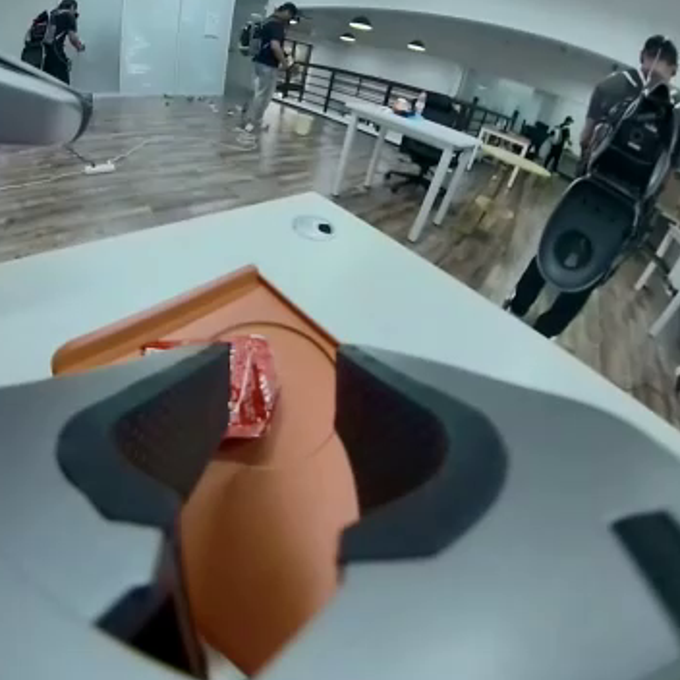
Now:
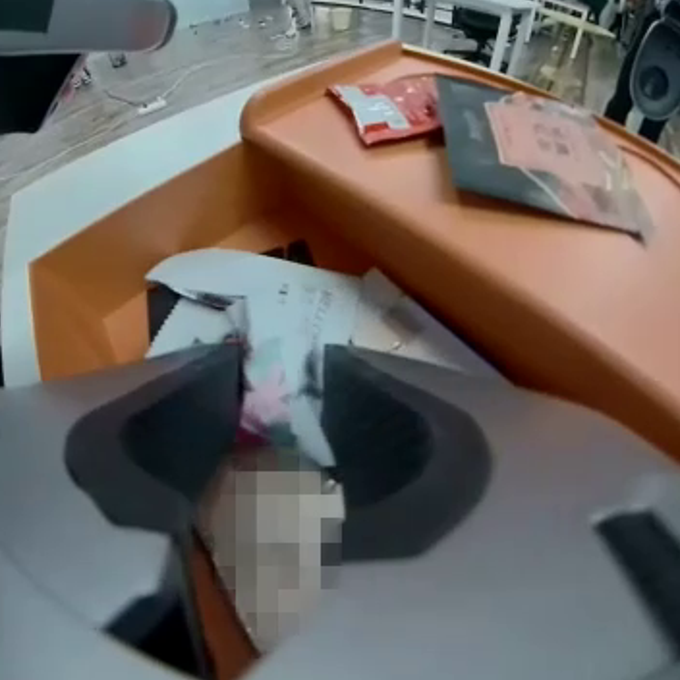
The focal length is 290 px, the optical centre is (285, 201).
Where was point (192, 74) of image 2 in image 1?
[149, 145]
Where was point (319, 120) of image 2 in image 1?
hidden
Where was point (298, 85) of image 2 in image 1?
[111, 338]
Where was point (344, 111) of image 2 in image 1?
hidden
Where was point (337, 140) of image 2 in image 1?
hidden
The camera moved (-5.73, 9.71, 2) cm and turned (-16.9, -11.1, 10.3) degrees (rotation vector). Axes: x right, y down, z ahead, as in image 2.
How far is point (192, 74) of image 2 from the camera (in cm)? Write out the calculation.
In image 1: (149, 145)
Lens distortion: too large to triangulate
Depth by eye ≈ 270.6 cm
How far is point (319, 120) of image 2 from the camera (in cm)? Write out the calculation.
In image 1: hidden, so can't triangulate
Depth by eye ≈ 12.8 cm
